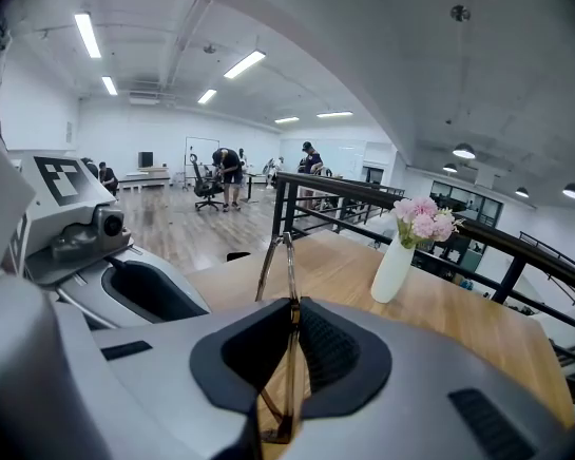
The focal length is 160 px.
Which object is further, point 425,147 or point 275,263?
point 425,147

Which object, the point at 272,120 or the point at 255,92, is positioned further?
the point at 272,120

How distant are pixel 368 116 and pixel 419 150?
7.232ft

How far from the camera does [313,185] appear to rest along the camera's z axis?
0.979 m

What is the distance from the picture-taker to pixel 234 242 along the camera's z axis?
7.015 ft

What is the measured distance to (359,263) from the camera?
568 millimetres

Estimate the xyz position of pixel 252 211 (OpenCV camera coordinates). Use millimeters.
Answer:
(-765, -400, 3439)

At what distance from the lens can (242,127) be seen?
508.7 centimetres

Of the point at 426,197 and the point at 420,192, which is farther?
the point at 420,192

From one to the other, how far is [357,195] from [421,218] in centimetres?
58.4

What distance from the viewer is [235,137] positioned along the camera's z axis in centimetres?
510.0

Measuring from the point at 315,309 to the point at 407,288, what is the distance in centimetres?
53.3

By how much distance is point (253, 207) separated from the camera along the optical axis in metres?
3.766

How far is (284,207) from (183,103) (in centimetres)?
550.7

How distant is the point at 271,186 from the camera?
206.17 inches

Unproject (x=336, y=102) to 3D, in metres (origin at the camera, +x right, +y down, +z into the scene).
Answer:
(1.315, -3.521, 3.531)

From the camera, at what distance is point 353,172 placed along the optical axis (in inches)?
181.81

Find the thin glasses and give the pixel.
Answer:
(292,265)
